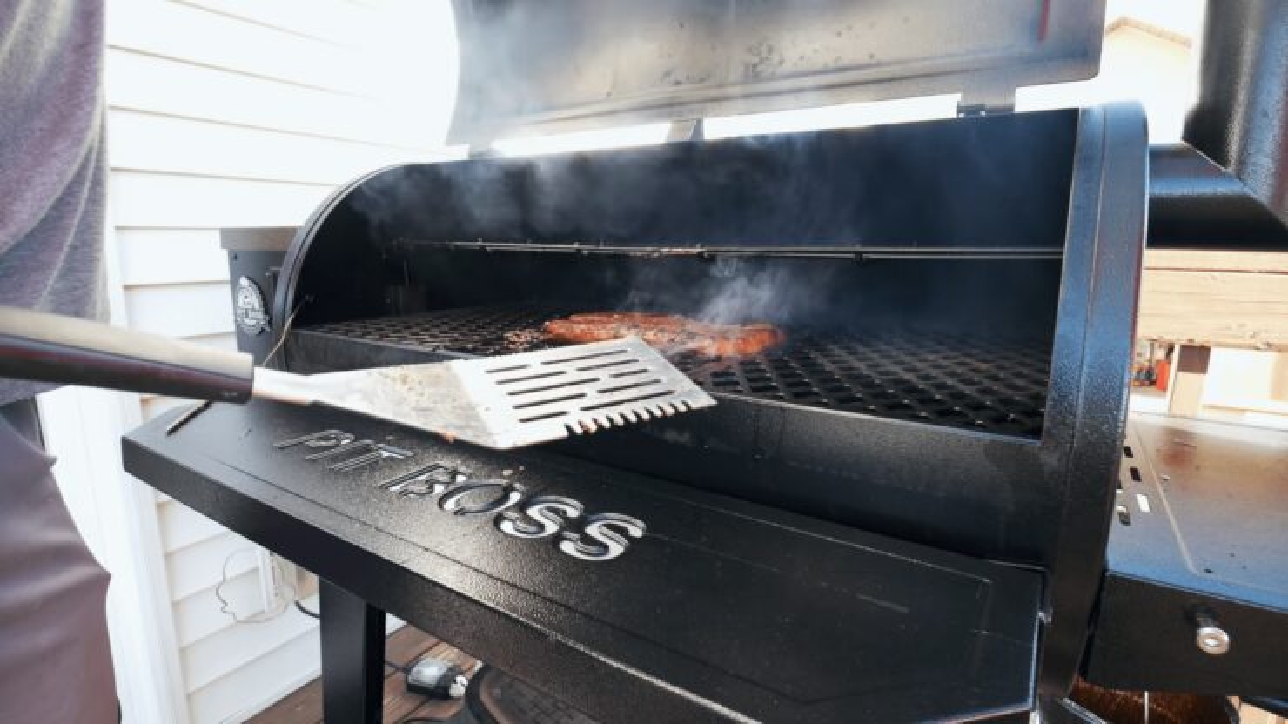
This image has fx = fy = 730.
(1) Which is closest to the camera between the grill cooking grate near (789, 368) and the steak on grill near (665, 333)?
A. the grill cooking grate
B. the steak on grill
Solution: A
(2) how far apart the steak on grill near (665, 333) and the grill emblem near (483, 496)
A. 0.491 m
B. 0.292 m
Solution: B
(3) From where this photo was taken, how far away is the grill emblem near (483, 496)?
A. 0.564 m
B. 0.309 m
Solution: A
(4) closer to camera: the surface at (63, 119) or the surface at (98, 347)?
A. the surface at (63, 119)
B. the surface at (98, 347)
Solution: B
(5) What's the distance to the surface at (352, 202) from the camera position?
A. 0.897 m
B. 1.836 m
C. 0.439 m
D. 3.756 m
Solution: A
